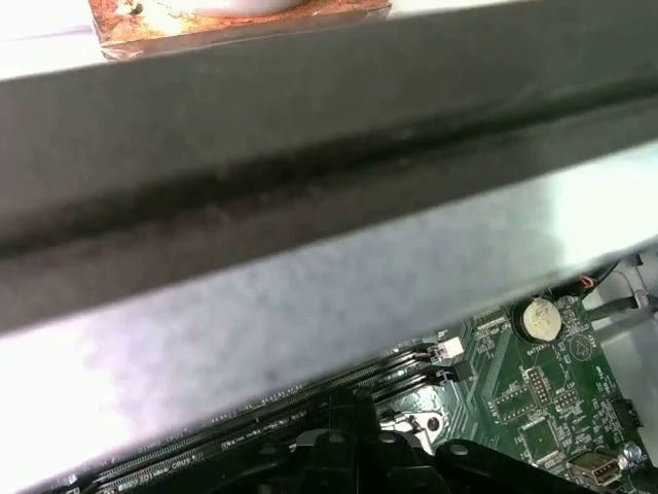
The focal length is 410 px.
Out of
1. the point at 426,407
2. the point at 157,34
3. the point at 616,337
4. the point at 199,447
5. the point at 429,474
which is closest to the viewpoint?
the point at 429,474

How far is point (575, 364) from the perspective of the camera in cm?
19.1

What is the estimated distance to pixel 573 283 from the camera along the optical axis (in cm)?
18.7

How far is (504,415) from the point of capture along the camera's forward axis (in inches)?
7.00

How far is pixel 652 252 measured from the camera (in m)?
0.22

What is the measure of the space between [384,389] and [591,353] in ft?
0.35

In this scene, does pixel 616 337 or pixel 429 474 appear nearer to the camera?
pixel 429 474

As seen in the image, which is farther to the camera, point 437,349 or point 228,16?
point 228,16

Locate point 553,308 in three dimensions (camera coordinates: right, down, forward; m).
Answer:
(0.105, 0.026, 0.188)

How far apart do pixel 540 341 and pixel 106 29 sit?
0.25 meters

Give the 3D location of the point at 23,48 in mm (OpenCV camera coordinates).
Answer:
(-142, -94, 188)

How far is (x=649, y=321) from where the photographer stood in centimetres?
22.1

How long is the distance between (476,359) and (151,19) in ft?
0.73

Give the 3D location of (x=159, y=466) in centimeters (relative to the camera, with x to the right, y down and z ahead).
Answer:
(-6.0, 7.8, 14.6)

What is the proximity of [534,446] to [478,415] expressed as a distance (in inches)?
1.16

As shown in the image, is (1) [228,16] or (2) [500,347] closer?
(2) [500,347]

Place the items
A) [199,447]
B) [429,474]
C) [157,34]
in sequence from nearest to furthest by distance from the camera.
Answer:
[429,474] < [199,447] < [157,34]

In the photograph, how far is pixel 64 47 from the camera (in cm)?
19.2

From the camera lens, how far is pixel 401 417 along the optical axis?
165 mm

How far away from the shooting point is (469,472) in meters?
0.09

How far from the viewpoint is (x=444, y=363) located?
16.6 cm

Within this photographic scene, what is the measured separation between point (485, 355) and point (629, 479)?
3.41 inches
